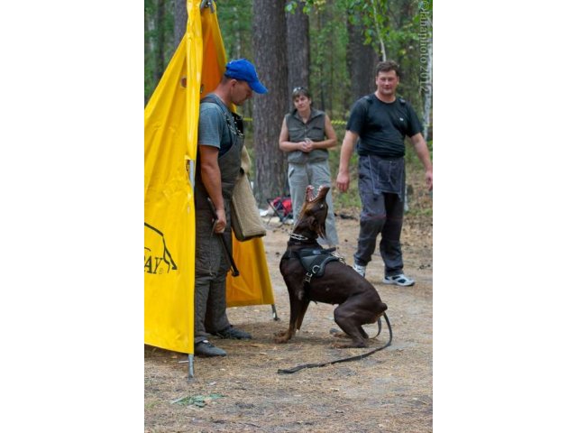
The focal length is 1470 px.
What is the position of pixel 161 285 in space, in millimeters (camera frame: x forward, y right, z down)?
(10512, -904, 492)

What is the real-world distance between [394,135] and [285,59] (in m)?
12.0

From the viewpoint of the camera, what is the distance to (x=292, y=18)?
32390 millimetres

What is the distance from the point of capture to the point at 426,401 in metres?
8.74

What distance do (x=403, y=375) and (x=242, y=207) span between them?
2265 millimetres

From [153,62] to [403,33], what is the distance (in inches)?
1298

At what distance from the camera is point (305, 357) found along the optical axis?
423 inches

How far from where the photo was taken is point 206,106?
33.8ft

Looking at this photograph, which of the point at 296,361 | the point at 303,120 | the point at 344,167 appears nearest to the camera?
the point at 296,361

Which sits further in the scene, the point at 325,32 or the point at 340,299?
the point at 325,32

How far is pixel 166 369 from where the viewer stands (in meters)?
10.1

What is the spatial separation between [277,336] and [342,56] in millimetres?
59411

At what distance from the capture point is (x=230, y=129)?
10.7 m

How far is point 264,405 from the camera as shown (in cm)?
869

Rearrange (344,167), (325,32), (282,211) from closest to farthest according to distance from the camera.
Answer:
(344,167), (282,211), (325,32)

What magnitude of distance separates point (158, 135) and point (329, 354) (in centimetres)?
206

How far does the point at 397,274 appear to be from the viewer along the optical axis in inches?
648

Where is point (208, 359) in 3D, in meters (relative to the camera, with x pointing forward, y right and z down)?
(10.66, -0.58, 1.03)

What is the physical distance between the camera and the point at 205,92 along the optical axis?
12.0 m

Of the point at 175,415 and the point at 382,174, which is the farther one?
the point at 382,174

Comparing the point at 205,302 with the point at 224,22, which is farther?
the point at 224,22

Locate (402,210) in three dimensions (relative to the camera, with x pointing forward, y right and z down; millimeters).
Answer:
(15891, 1230, -63)

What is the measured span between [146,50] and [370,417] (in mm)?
54744
